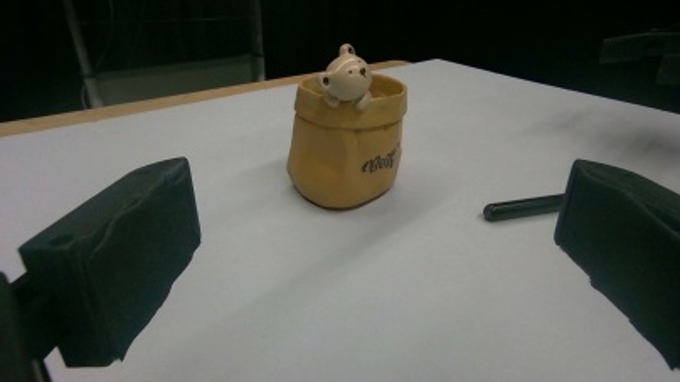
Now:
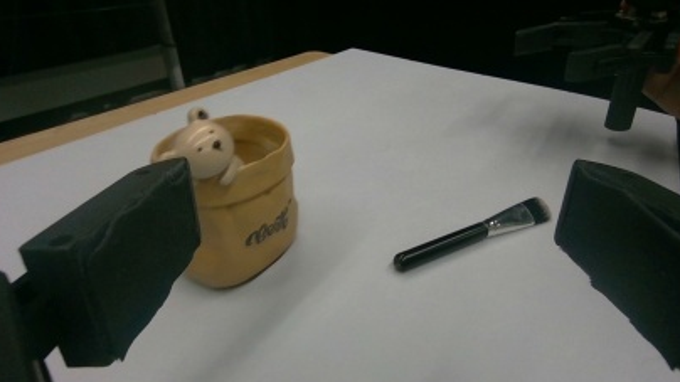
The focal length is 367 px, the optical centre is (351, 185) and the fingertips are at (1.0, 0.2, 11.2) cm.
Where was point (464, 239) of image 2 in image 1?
[546, 205]
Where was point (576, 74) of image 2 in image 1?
[671, 77]
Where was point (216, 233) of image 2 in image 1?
[342, 152]
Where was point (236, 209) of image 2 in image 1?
[361, 135]
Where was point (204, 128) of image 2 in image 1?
[353, 59]
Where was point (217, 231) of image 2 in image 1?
[344, 151]
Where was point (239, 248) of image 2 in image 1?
[356, 172]
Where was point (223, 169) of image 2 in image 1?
[360, 95]
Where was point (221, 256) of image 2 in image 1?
[340, 175]
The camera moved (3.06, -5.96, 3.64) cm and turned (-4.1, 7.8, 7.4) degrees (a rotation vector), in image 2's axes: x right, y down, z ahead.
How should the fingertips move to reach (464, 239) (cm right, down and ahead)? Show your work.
In image 1: (546, 205)
Lens distortion: small
Without the rotation = (546, 205) rotated by (4.1, -7.8, -7.4) degrees = (485, 158)
Shift in y = 158 − 239 = -81 px
Pixels from centre = 158 − 185 = -27 px
Depth = (focal length × move down − pixels from centre × move ahead) / shift = (367 × (-5.96) − (-27) × 3.64) / (-81) = (-2187.32 − (-98.28)) / (-81) = -2089.04 / (-81) = 25.8 cm
Right of the camera = (x − centre x) × depth / focal length = (464 − 351) × 25.8 / 367 = 7.9 cm
Down from the camera = (y − centre y) × depth / focal length = (239 − 185) × 25.8 / 367 = 3.8 cm
Offset = (right, down, depth) − fingertips = (7.9, 3.8, 25.8) − (1.0, 0.2, 11.2) = (6.9, 3.6, 14.6) cm
Between the fingers? no
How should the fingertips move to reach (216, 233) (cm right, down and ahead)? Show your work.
In image 1: (342, 152)
Lens distortion: small
Without the rotation = (342, 152) rotated by (4.1, -7.8, -7.4) degrees = (285, 129)
Shift in y = 129 − 233 = -104 px
Pixels from centre = 129 − 185 = -56 px
Depth = (focal length × move down − pixels from centre × move ahead) / shift = (367 × (-5.96) − (-56) × 3.64) / (-104) = (-2187.32 − (-203.84)) / (-104) = -1983.48 / (-104) = 19.1 cm
Right of the camera = (x − centre x) × depth / focal length = (216 − 351) × 19.1 / 367 = -7.0 cm
Down from the camera = (y − centre y) × depth / focal length = (233 − 185) × 19.1 / 367 = 2.5 cm
Offset = (right, down, depth) − fingertips = (-7.0, 2.5, 19.1) − (1.0, 0.2, 11.2) = (-8.0, 2.3, 7.9) cm
Between the fingers? no
